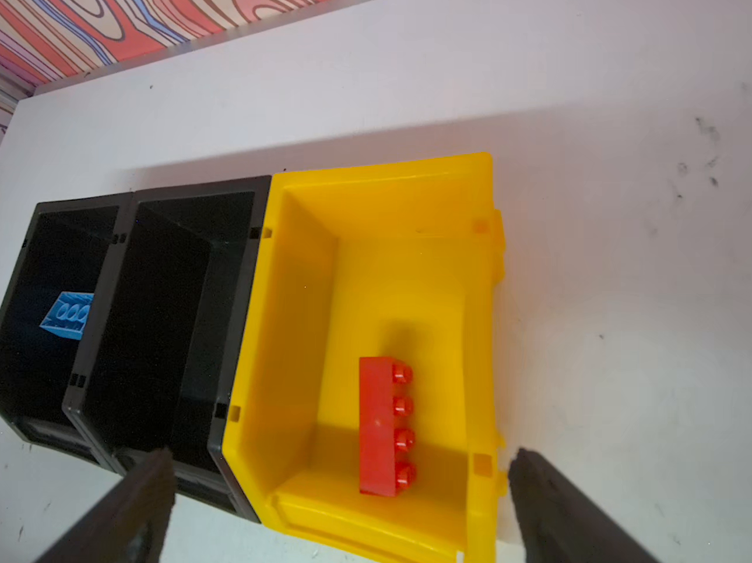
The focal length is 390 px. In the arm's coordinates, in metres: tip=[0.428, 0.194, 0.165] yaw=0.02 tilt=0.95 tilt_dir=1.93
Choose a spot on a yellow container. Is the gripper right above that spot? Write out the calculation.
Yellow container: at (380, 250)
Where the gripper would land: (444, 448)
Gap right in the picture ≈ -0.029 m
Gap up in the picture ≈ 0.116 m
Picture right, in the arm's axes = (cos(yaw), sin(yaw)) = (cos(0.02), sin(0.02)) = (1.000, 0.020)
Picture up, in the arm's axes = (-sin(yaw), cos(yaw)) = (-0.020, 1.000)
Move = gap right · picture right + gap up · picture up = -0.029 · (1.000, 0.020) + 0.116 · (-0.020, 1.000) = (-0.031, 0.115) m
Goal = tip + move = (0.428, 0.194) + (-0.031, 0.115) = (0.397, 0.309) m
Length of the move = √((-0.031)² + 0.115²) = 0.119 m
Lined up (within 0.02 m)? 0.119 ≥ 0.02, so no
